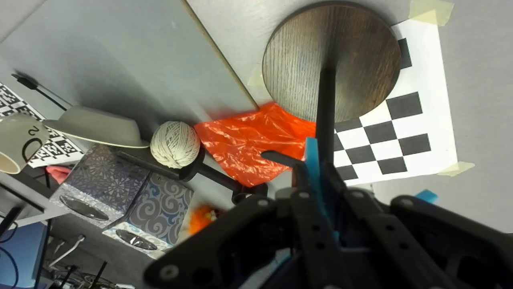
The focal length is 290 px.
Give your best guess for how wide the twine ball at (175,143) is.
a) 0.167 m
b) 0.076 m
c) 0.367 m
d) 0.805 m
b

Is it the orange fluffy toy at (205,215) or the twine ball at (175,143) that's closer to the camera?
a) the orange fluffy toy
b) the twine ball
b

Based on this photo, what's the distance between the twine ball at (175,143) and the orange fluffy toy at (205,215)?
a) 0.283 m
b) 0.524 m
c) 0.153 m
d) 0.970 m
a

